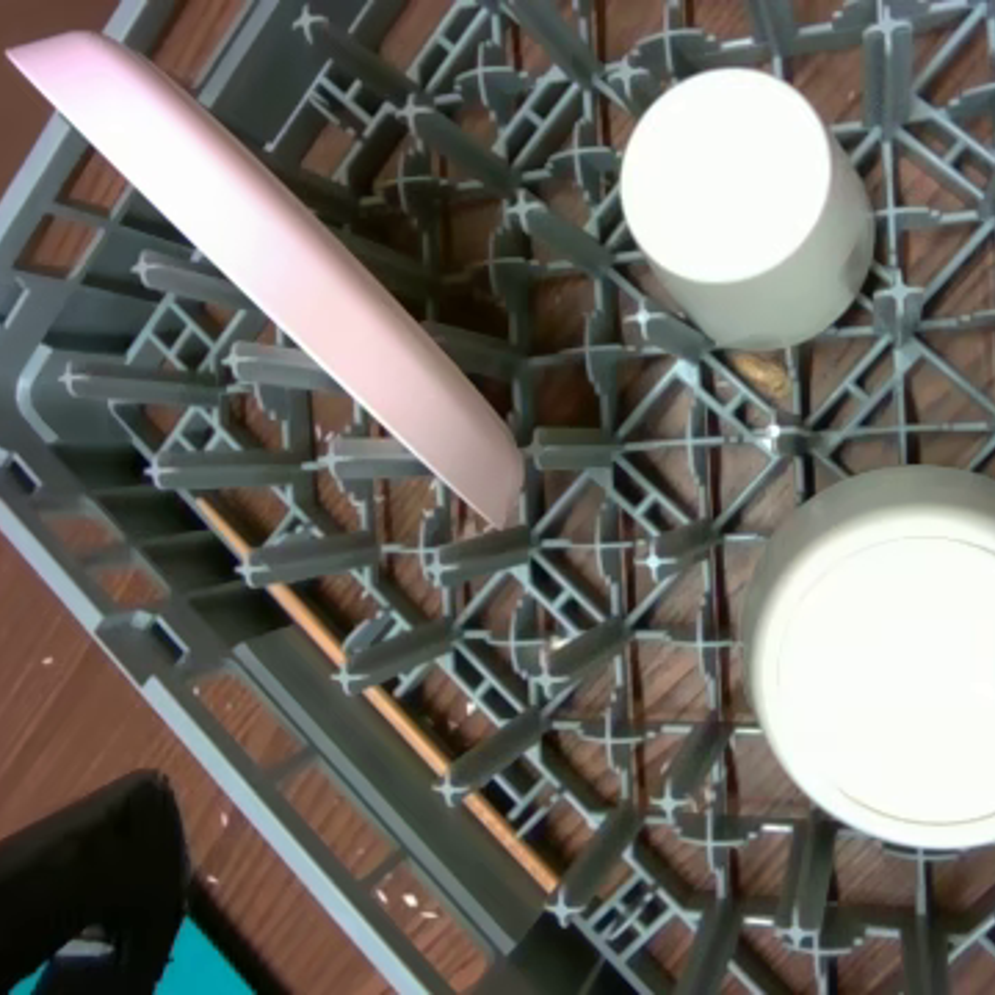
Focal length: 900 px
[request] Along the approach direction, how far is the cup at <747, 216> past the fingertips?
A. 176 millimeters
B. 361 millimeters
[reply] A.
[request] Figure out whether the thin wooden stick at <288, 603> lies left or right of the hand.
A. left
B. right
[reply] A.
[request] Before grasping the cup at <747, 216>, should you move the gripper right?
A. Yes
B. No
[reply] A.
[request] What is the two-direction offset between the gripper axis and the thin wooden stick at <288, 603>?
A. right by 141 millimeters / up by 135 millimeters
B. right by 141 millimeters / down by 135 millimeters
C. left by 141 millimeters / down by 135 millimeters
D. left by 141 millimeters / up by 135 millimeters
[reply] C.
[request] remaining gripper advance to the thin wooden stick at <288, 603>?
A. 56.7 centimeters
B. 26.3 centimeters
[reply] B.
